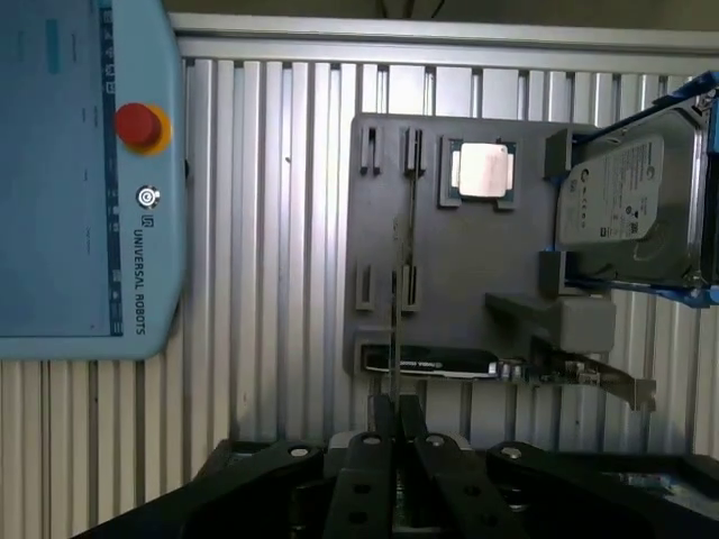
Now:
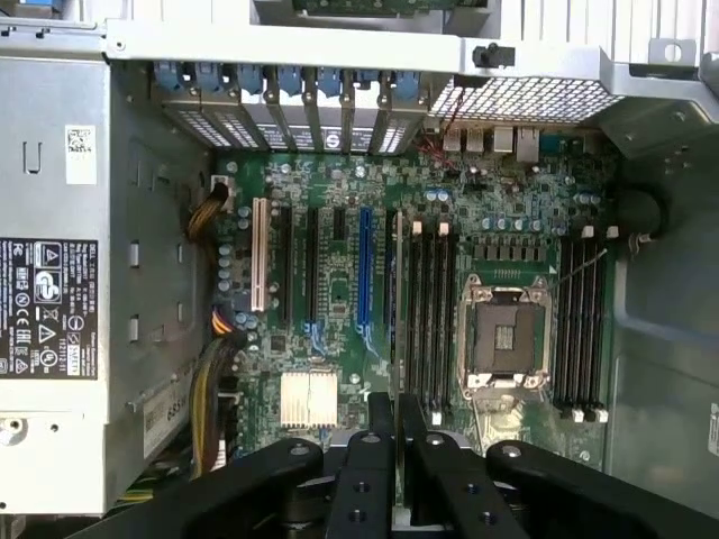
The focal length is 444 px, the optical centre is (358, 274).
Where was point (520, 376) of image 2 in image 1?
out of view
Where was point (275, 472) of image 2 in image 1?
on the gripper
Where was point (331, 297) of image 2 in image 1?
out of view
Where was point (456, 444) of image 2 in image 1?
on the gripper
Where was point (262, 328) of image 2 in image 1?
out of view
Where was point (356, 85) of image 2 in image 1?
out of view
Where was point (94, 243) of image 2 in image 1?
out of view
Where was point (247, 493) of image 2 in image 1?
on the gripper
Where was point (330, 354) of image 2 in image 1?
out of view
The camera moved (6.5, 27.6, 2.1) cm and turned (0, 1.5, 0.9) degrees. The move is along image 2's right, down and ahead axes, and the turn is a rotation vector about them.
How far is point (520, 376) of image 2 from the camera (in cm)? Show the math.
Same point in image 1: out of view, so can't triangulate
Depth by eye ≈ 36.1 cm
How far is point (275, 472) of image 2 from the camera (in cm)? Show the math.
Same point in image 1: it moves with the camera, so can't triangulate
Depth by eye ≈ 9.0 cm
